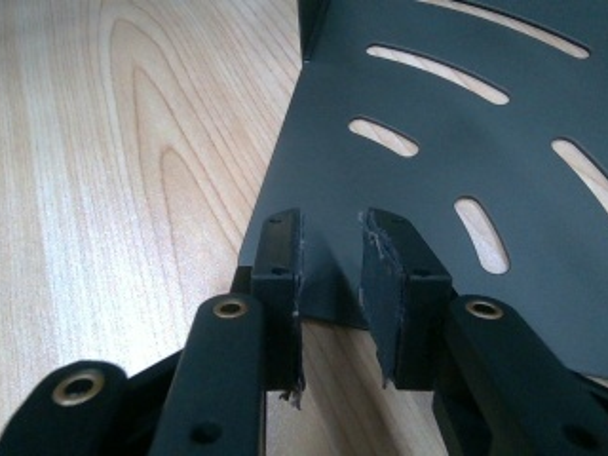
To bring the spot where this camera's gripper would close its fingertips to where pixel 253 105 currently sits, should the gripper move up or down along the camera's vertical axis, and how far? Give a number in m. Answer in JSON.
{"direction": "up", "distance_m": 0.054}

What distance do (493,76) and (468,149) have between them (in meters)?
0.04

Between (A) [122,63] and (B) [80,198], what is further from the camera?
(A) [122,63]

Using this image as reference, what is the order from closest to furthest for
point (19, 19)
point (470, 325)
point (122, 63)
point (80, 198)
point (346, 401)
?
1. point (470, 325)
2. point (346, 401)
3. point (80, 198)
4. point (122, 63)
5. point (19, 19)

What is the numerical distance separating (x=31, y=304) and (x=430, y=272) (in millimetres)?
112

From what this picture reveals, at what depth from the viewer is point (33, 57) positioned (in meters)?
0.18

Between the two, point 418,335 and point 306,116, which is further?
point 306,116

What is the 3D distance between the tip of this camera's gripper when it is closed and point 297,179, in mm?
32

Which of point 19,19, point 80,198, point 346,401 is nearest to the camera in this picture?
point 346,401

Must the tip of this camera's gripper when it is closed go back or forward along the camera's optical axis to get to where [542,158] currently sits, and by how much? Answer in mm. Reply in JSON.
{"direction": "forward", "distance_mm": 19}

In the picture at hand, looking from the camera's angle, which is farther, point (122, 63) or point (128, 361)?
point (122, 63)

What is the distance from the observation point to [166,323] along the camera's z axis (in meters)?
0.11

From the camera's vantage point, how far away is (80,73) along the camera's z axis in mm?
169

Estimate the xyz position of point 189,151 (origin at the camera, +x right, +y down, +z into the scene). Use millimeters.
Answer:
(-40, -27, 143)

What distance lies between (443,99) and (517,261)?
0.06 metres

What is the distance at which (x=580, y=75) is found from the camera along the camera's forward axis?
0.488 feet

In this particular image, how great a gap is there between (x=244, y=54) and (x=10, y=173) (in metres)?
0.10

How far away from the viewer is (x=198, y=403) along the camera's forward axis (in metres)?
0.05

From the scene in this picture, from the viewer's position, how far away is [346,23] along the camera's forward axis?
172mm

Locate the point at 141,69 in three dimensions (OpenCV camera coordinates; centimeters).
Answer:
(-6.7, -6.6, 16.8)

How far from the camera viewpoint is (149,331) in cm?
11.1

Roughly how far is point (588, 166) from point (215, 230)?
11.7cm

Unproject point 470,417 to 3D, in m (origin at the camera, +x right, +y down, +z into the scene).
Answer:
(0.027, 0.031, 0.067)

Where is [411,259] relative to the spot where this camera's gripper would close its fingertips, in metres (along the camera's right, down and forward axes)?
(0.014, -0.003, -0.036)

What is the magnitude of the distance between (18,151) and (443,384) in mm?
161

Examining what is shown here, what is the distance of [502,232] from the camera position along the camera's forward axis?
11.9 centimetres

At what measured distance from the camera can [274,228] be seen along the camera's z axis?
0.292 ft
